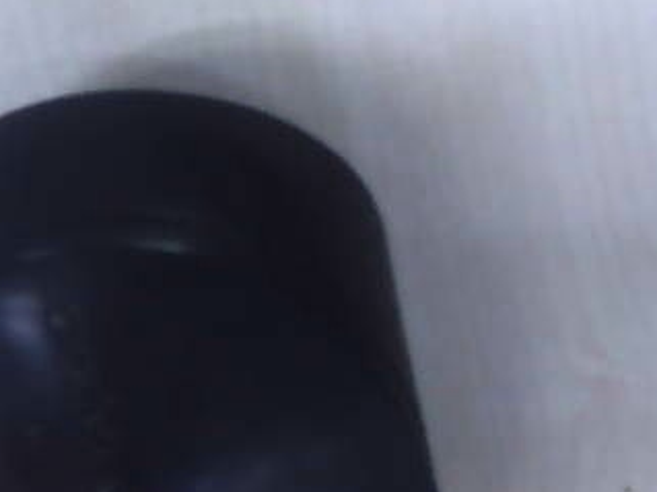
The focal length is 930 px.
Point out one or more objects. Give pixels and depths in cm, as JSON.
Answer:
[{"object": "mouse", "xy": [165, 388], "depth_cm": 10.0}]

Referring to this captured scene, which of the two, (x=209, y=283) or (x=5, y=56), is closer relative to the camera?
(x=209, y=283)

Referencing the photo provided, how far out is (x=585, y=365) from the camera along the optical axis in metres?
0.133

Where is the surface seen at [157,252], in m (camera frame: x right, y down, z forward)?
(-0.017, 0.001, 0.094)

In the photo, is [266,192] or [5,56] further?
[5,56]

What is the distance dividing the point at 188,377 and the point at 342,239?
23 mm

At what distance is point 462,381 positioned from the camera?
13.6cm

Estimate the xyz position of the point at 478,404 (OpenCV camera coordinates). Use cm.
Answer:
(2.2, 2.3, 13.7)

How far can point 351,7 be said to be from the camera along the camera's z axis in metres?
0.114

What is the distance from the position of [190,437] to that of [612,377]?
63 mm

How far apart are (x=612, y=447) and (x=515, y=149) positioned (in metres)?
0.049

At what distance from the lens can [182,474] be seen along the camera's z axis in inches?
4.12

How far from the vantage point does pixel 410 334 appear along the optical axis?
13.3cm

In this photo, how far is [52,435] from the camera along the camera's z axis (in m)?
0.102

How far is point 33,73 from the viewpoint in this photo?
122mm

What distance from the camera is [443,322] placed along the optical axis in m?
0.132

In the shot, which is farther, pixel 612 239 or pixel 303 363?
pixel 612 239

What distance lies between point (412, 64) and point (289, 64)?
0.052ft
